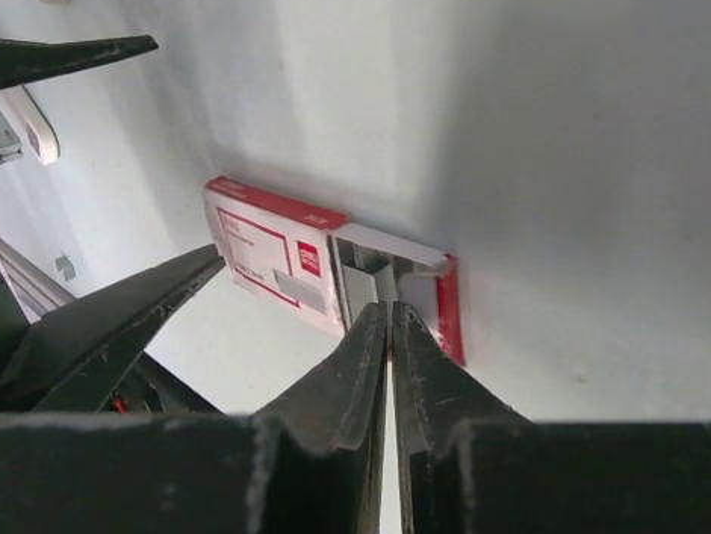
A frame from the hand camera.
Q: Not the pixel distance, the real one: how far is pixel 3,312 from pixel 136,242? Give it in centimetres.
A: I'd say 12.9 centimeters.
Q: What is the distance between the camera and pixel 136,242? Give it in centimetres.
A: It's roughly 32.9 centimeters from the lens.
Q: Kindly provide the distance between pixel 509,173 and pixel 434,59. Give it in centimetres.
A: It's about 2.8 centimeters.
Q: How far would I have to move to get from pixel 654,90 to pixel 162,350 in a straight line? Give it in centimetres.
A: The distance is about 35.5 centimeters.
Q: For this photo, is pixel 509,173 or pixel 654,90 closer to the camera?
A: The nearer one is pixel 654,90.
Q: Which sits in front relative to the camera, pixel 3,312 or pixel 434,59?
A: Pixel 434,59 sits closer.
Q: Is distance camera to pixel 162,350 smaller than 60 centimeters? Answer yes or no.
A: Yes
